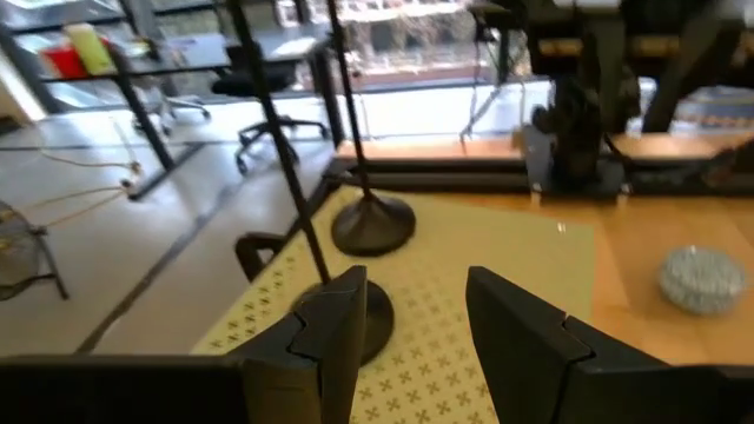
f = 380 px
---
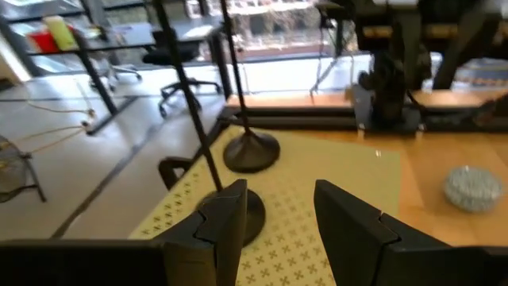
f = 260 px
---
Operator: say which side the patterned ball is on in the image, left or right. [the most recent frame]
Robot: right
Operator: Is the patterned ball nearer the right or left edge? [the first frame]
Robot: right
